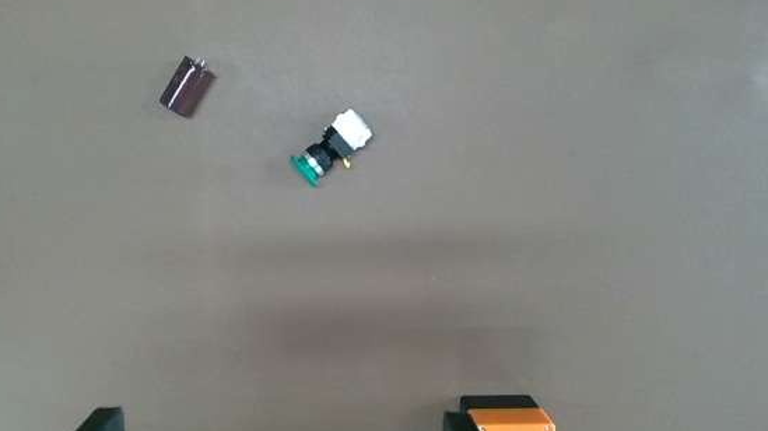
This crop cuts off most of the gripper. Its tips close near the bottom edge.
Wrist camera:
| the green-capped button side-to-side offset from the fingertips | Right by 1.8 centimetres. |
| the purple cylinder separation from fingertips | 41.6 centimetres. |
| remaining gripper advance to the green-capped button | 36.8 centimetres. |
